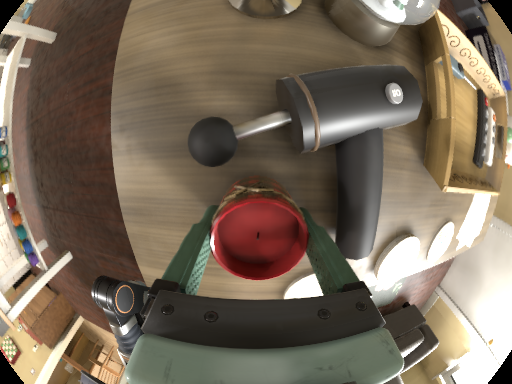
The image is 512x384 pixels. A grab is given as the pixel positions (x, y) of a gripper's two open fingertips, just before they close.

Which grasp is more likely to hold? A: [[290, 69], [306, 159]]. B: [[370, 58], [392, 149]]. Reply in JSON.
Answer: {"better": "A", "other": "off_balance"}

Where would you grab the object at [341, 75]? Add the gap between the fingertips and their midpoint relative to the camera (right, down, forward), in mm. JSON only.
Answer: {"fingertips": [[299, 61], [322, 163]], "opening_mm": 86, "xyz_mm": [44, -63, 127]}

